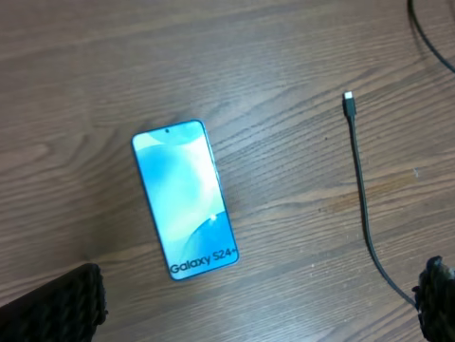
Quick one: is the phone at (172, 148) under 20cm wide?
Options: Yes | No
Yes
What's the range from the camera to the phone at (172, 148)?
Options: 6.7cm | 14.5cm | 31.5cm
31.5cm
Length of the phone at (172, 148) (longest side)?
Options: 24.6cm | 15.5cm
15.5cm
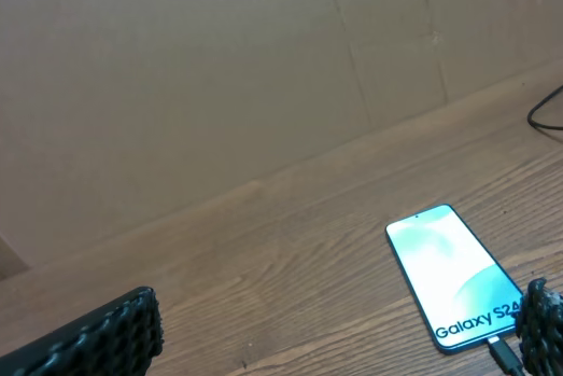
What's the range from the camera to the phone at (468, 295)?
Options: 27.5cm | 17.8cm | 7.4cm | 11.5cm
27.5cm
